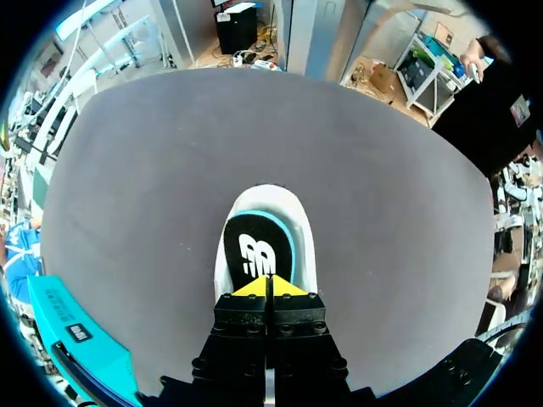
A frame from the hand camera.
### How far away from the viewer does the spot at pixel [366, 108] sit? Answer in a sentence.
The range from the camera to the spot at pixel [366, 108] is 0.289 metres.

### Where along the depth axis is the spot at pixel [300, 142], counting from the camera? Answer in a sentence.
The spot at pixel [300, 142] appears at a camera distance of 0.267 metres.

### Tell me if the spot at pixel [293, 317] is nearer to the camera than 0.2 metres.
yes

